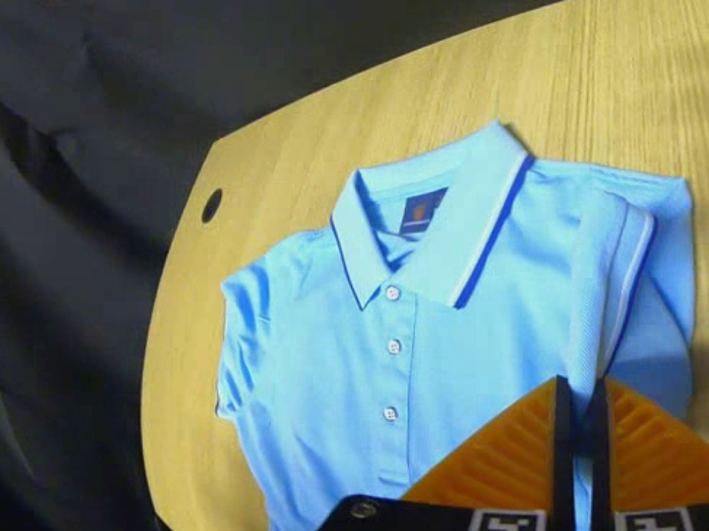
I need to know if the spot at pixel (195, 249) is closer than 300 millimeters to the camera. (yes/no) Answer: No
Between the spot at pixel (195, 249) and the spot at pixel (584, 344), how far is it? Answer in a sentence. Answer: The Euclidean distance from the spot at pixel (584, 344) to the spot at pixel (195, 249) measures 542 millimeters.
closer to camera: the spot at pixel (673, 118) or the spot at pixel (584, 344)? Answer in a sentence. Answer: Between the spot at pixel (673, 118) and the spot at pixel (584, 344), the lens is nearest to the spot at pixel (584, 344).
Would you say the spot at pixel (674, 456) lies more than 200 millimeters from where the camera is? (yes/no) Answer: No
